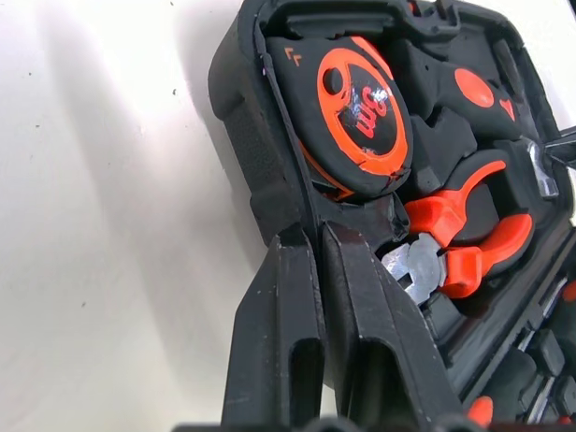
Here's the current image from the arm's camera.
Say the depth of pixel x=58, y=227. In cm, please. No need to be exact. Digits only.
10
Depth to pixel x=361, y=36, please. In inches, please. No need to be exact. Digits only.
5
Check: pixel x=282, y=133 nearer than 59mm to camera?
nope
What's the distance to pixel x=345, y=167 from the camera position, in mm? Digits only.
109
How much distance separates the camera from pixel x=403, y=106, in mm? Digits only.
136
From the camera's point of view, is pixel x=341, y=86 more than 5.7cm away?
yep
